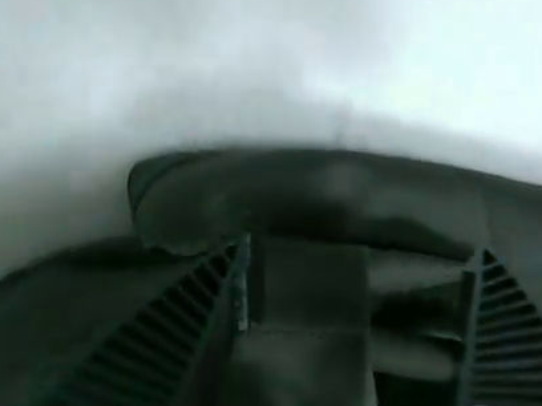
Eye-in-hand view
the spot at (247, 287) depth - 0.125 metres
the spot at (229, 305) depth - 0.118 metres
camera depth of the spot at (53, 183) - 0.173 metres
